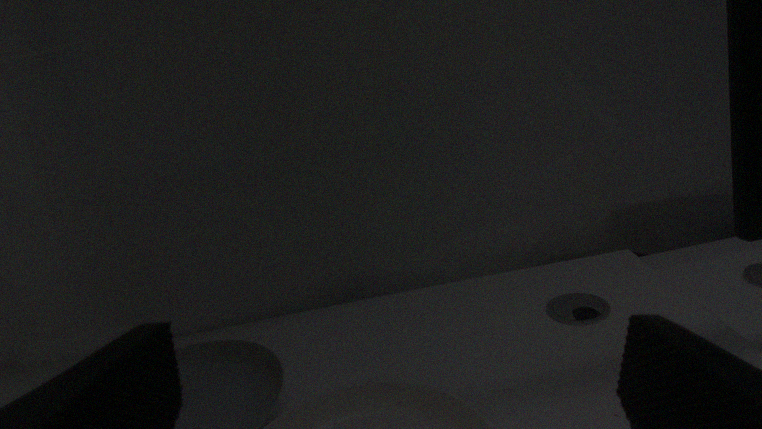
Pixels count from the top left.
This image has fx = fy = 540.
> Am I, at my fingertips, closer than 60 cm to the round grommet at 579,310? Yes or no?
yes
